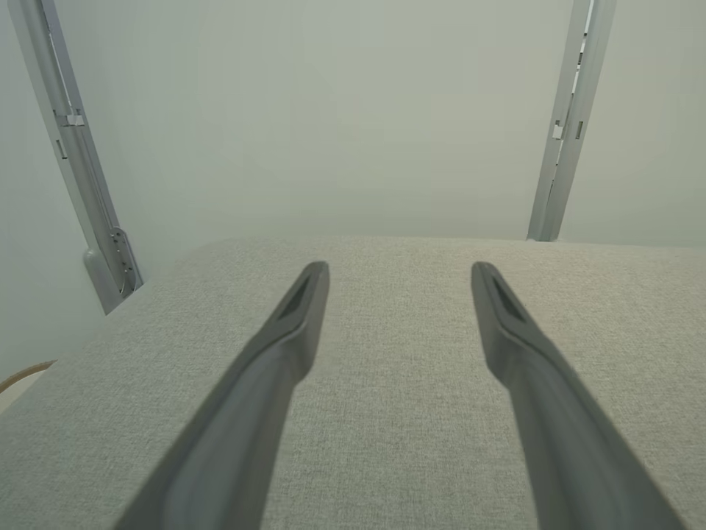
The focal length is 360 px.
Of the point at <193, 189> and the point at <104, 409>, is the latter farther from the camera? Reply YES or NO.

NO

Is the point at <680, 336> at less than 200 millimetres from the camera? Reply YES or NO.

NO

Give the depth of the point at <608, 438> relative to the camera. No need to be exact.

58 millimetres

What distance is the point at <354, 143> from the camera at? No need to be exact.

745 millimetres

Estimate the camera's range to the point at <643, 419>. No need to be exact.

233 millimetres

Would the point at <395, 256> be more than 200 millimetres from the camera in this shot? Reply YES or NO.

YES

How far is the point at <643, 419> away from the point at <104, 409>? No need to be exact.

391 millimetres

